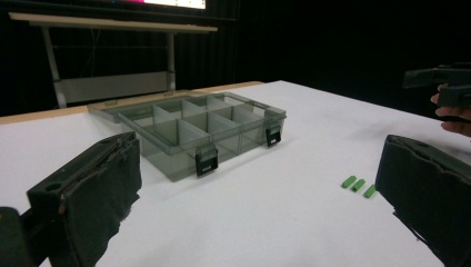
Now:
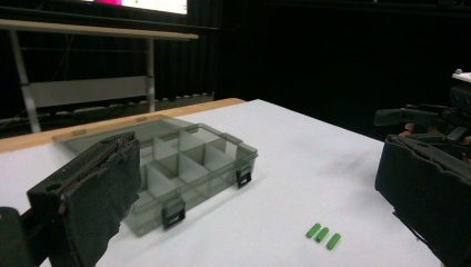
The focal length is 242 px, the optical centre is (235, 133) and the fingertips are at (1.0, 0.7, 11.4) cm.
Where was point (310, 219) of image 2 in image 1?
[344, 173]
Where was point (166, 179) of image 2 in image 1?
[197, 130]
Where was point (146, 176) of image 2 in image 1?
[177, 131]
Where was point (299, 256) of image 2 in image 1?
[337, 202]
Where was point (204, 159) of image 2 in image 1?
[233, 118]
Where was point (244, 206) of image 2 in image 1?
[276, 161]
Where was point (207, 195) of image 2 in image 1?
[237, 151]
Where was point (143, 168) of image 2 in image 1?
[174, 123]
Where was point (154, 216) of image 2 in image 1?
[188, 165]
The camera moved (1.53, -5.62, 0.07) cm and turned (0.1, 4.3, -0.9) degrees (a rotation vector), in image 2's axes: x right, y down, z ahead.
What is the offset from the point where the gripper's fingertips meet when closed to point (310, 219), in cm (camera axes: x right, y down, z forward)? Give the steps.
Match in image 1: (344, 173)
Lens distortion: small
With the camera's turn undone = (344, 173) rotated by (-0.1, -4.3, 0.9) degrees = (322, 174)
Shift in y = 174 - 219 = -45 px
Pixels from centre = 174 - 133 = 41 px
Depth = (focal length × move down - pixels from centre × move ahead) / shift = (242 × (-5.62) - 41 × 0.07) / (-45) = (-1360.04 - 2.87) / (-45) = -1362.91 / (-45) = 30.3 cm
Right of the camera = (x - centre x) × depth / focal length = (310 - 235) × 30.3 / 242 = 9.4 cm
Down from the camera = (y - centre y) × depth / focal length = (219 - 133) × 30.3 / 242 = 10.8 cm
From the fingertips = (right, down, depth) - fingertips = (9.4, 10.8, 30.3) - (1.0, 0.7, 11.4) = (8.4, 10.1, 18.9) cm
Between the fingers? no
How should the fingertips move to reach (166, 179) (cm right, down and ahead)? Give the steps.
Match in image 1: (197, 130)
Lens distortion: small
With the camera's turn undone = (197, 130) rotated by (-0.1, -4.3, 0.9) degrees = (178, 130)
Shift in y = 130 - 179 = -49 px
Pixels from centre = 130 - 133 = -3 px
Depth = (focal length × move down - pixels from centre × move ahead) / shift = (242 × (-5.62) - (-3) × 0.07) / (-49) = (-1360.04 - (-0.21)) / (-49) = -1359.83 / (-49) = 27.8 cm
Right of the camera = (x - centre x) × depth / focal length = (166 - 235) × 27.8 / 242 = -7.9 cm
Down from the camera = (y - centre y) × depth / focal length = (179 - 133) × 27.8 / 242 = 5.3 cm
From the fingertips = (right, down, depth) - fingertips = (-7.9, 5.3, 27.8) - (1.0, 0.7, 11.4) = (-8.9, 4.6, 16.4) cm
Between the fingers? no
